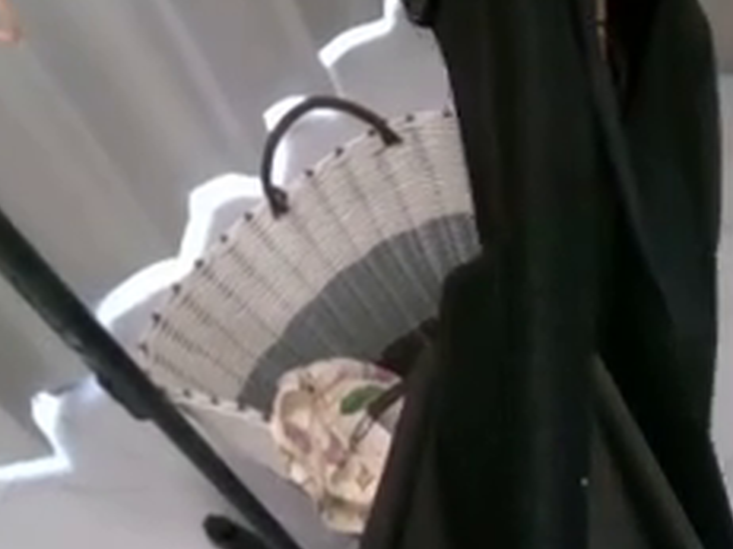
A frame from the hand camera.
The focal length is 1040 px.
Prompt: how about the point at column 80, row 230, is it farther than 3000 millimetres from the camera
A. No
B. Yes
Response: A

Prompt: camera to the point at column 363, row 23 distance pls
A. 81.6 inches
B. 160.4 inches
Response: A

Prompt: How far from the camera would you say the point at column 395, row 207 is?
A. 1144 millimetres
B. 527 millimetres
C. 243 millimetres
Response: A

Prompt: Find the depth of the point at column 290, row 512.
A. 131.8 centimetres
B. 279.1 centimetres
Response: A

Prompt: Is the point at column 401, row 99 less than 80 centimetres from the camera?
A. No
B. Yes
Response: A

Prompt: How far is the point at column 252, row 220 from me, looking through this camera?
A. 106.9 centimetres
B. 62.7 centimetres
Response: A

